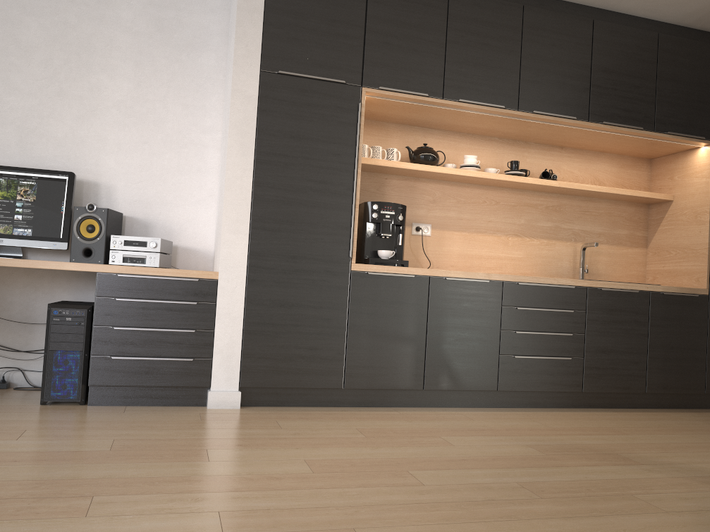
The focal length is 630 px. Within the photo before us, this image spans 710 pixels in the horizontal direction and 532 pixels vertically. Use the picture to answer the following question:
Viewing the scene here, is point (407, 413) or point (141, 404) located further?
point (407, 413)

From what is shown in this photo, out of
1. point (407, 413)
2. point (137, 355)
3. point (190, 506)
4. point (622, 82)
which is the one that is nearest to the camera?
point (190, 506)

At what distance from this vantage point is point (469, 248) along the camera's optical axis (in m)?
4.53

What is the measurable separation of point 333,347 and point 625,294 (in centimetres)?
204

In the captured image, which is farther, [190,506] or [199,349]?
[199,349]

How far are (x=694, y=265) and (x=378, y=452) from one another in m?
3.06

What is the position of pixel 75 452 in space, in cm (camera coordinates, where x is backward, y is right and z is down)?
(-243, -109, 73)

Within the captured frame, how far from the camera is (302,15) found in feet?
11.8

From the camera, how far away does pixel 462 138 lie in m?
4.53

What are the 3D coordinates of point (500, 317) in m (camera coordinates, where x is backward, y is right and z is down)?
(-3.93, 0.91, 0.32)

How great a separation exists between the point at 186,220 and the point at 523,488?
8.62 feet

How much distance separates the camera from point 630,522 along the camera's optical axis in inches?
79.6

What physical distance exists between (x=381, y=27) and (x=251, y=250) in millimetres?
1549

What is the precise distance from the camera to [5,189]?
3.58 metres

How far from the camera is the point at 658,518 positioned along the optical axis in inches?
81.8

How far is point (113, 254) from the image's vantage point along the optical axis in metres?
3.58

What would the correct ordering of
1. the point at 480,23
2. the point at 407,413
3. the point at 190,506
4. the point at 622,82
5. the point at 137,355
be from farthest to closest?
the point at 622,82
the point at 480,23
the point at 407,413
the point at 137,355
the point at 190,506

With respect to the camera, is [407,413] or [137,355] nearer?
[137,355]

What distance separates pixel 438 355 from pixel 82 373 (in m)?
2.01

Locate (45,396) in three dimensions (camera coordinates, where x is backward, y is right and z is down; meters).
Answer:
(-3.23, -1.60, 0.67)

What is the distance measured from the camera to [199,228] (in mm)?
4008

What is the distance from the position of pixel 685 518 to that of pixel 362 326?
77.7 inches

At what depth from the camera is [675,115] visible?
4.33 m
